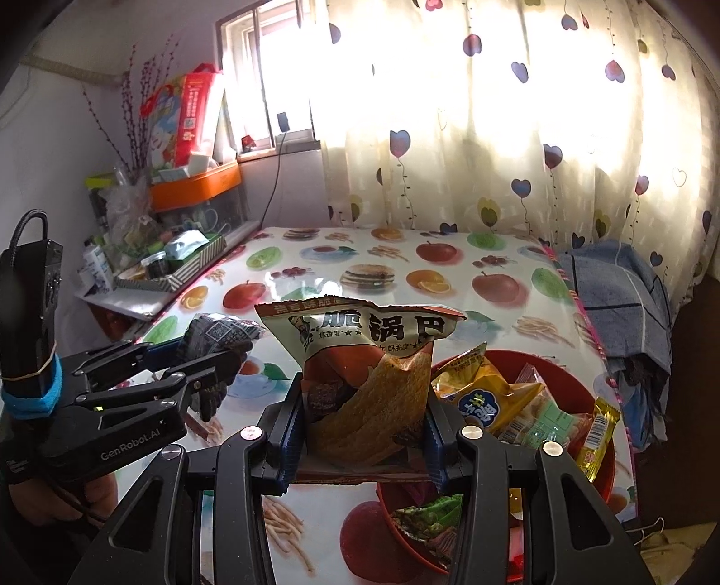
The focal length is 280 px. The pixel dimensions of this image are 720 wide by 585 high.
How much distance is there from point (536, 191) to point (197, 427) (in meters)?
0.686

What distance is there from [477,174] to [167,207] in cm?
85.7

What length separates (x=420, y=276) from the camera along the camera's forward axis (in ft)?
1.534

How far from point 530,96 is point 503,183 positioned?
0.223 m

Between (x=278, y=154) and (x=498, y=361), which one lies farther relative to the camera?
(x=278, y=154)

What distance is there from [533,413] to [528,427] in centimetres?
1.3

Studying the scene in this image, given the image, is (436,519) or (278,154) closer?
(436,519)

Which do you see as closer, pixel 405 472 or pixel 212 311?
pixel 405 472

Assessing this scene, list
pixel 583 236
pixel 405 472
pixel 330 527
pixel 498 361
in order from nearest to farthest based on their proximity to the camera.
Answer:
pixel 405 472, pixel 330 527, pixel 498 361, pixel 583 236

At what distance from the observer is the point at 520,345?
0.315m

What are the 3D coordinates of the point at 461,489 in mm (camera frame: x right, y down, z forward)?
(29, 55, 60)

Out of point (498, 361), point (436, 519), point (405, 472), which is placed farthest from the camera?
point (498, 361)

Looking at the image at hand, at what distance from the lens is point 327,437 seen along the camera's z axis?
88 millimetres

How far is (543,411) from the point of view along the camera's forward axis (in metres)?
0.177

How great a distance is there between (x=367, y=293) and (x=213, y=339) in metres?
0.296

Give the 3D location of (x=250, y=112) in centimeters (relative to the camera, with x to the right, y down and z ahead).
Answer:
(-33.3, -55.6, 67.4)

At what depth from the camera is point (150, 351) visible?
0.511ft

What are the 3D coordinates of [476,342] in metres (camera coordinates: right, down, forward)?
(0.149, 0.063, 0.331)

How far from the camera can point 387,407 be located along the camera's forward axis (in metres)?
0.085

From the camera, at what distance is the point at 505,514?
4.0 centimetres

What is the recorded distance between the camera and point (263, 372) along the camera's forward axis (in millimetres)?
324

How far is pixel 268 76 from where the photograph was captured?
0.584m

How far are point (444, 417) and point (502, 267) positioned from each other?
457 mm
